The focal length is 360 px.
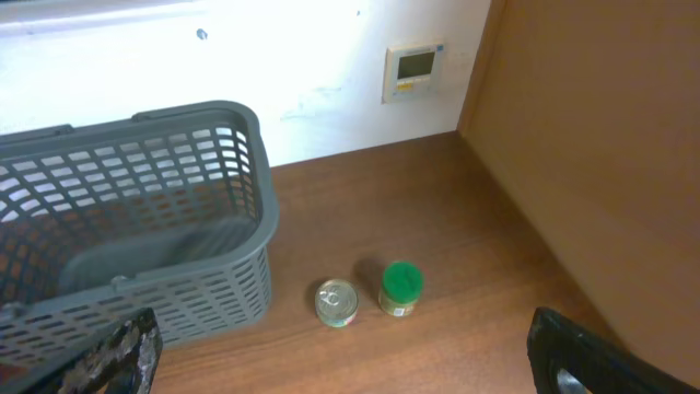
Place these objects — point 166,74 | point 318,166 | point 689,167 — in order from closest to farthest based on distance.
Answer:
point 689,167
point 166,74
point 318,166

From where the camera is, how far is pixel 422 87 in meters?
0.801

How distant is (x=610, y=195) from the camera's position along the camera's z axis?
560mm

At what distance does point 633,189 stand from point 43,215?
0.941 metres

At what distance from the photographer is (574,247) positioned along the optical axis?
0.658 meters

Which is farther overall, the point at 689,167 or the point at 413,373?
the point at 413,373

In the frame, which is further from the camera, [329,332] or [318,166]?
[318,166]

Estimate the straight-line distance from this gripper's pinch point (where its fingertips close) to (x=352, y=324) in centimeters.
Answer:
54.9

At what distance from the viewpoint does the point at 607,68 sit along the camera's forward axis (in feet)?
1.708

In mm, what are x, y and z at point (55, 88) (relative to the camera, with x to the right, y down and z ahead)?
(-489, -180, 589)

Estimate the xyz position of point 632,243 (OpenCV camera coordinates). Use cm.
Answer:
(44.2, 7.4, 54.3)

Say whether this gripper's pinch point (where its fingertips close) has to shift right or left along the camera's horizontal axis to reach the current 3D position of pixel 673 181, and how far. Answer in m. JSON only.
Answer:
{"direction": "right", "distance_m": 0.435}

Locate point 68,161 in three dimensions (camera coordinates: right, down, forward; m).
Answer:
(-0.421, -0.052, 0.531)

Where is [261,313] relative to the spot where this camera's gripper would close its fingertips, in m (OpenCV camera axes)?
(-0.140, 0.160, 0.491)

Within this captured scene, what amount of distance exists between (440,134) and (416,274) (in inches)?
18.95

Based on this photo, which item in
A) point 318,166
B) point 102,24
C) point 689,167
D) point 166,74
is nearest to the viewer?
point 689,167

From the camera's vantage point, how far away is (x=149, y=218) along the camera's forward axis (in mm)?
667

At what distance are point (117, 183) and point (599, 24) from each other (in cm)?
80.0

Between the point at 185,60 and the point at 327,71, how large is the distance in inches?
10.29

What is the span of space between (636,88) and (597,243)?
0.859ft

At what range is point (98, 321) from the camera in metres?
0.404

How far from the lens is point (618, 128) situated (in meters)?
0.524

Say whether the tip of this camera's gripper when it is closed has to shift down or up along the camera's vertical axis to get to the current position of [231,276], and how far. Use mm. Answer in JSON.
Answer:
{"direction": "down", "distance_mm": 58}

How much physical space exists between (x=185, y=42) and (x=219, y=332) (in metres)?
0.487

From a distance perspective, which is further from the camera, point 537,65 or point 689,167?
point 537,65

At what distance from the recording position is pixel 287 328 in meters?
0.603

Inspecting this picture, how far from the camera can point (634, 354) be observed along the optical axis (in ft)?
1.906
